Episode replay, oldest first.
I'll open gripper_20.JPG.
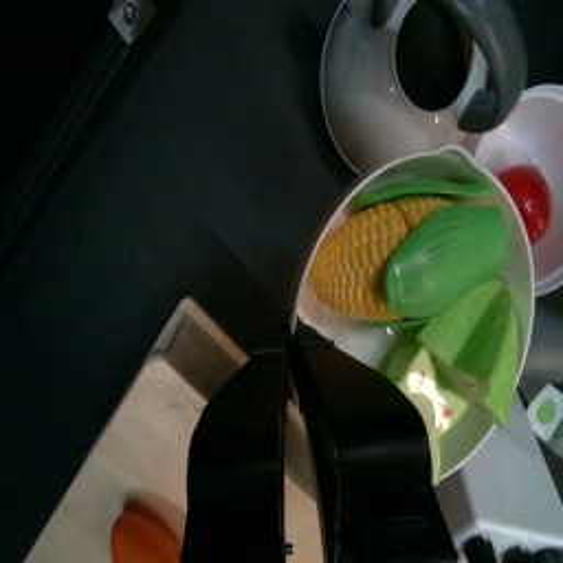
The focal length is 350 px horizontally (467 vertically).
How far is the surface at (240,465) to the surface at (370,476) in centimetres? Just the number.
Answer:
3
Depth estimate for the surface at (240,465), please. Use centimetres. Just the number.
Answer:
7
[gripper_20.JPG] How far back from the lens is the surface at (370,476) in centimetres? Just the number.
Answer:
7
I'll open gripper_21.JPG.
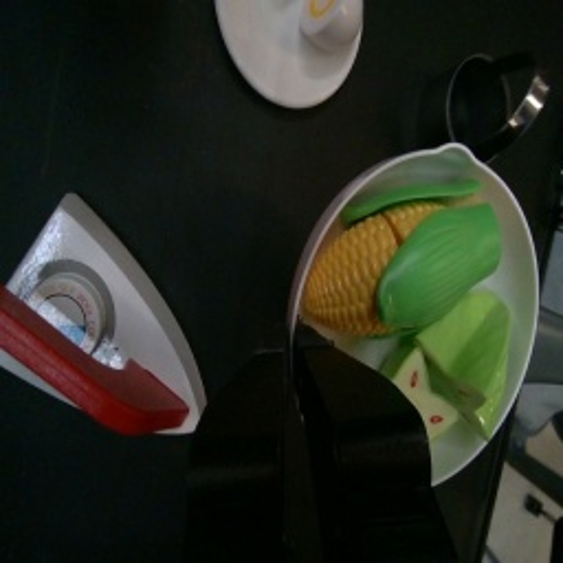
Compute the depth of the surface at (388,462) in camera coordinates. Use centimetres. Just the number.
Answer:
7
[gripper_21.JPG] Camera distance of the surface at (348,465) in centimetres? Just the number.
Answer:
7
